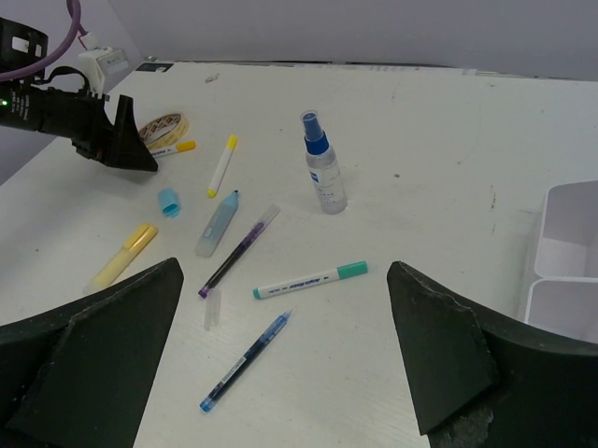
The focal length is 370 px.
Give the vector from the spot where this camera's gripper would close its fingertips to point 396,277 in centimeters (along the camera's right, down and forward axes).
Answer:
(4.4, 0.2, -0.9)

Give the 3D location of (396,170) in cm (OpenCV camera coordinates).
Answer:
(12.0, -7.3, 45.1)

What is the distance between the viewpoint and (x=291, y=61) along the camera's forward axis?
2.372 ft

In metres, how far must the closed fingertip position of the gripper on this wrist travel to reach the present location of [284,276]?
0.25

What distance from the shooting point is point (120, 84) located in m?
0.83

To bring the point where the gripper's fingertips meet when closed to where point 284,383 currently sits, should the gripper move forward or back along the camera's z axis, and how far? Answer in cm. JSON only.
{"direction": "forward", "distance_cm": 18.1}

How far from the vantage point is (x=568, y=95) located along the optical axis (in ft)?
1.49

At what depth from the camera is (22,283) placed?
19.92 inches

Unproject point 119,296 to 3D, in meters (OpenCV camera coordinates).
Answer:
(-0.051, 0.019, 0.102)

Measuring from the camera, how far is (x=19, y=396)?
65 mm

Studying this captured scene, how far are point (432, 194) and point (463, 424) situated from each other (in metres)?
0.36

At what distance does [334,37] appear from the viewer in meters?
0.64

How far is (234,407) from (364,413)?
11.6 centimetres

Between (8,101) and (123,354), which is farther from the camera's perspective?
(8,101)

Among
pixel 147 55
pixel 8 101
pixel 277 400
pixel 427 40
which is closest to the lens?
pixel 277 400

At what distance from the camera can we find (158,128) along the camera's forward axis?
65.7 centimetres

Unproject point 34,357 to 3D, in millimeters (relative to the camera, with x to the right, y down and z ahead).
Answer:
(-50, 24, 68)

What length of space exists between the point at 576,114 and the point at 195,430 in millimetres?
540

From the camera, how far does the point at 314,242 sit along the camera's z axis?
0.42 metres

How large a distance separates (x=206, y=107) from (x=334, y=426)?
0.57m

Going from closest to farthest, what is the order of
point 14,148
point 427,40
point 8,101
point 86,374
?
1. point 86,374
2. point 8,101
3. point 427,40
4. point 14,148

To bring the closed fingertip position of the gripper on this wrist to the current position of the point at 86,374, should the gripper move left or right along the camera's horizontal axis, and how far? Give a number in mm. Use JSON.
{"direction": "left", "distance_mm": 44}

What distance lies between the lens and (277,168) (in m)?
0.51

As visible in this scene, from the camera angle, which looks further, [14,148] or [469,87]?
[14,148]

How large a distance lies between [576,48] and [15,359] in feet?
2.10

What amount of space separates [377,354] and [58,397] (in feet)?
0.94

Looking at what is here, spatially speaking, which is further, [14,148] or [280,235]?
[14,148]
